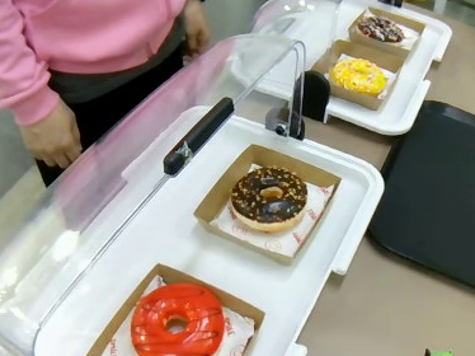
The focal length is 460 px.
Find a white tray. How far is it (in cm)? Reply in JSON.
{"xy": [394, 120], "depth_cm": 69.0}
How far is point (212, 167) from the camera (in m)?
0.602
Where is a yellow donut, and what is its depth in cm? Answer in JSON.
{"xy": [357, 75], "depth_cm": 71.1}
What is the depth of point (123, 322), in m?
0.453
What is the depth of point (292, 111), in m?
0.585
